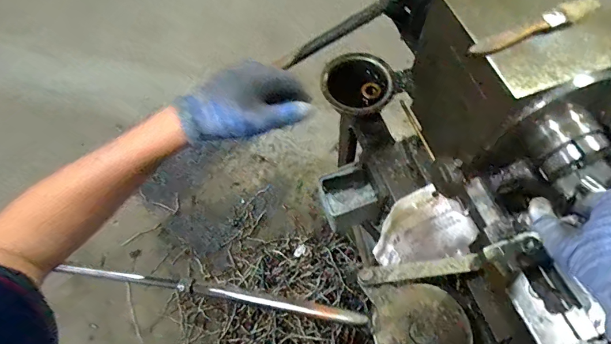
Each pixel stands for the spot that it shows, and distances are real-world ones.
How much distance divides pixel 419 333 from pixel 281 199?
3.412 ft

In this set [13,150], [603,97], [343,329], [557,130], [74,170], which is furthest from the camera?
[343,329]

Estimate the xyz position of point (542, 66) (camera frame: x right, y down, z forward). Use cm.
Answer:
(24.1, -10.7, 40.3)

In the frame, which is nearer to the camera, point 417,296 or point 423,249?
point 417,296

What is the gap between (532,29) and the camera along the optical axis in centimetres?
41.5

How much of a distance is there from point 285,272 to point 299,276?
53mm

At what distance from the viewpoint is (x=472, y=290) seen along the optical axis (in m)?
0.439

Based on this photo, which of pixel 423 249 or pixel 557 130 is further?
pixel 423 249

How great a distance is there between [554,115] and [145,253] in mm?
1323

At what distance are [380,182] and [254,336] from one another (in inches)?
29.49

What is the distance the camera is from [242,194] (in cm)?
148.8

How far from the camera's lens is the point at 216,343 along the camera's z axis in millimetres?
1211

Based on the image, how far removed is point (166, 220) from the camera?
1.434 metres

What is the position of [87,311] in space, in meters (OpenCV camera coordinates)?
(-0.715, 0.459, 1.264)

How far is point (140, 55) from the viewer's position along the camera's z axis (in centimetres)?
49.2

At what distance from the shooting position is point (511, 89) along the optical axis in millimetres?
391

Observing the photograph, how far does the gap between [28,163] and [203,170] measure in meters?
1.058

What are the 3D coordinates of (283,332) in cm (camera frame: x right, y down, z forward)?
(-6.6, 49.0, 117.5)

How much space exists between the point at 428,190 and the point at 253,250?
2.779 ft

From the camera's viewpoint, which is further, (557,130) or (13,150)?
(557,130)

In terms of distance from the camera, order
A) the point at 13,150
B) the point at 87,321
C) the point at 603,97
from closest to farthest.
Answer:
the point at 13,150 → the point at 603,97 → the point at 87,321

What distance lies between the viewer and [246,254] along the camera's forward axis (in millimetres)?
1342

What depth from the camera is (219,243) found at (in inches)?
53.94
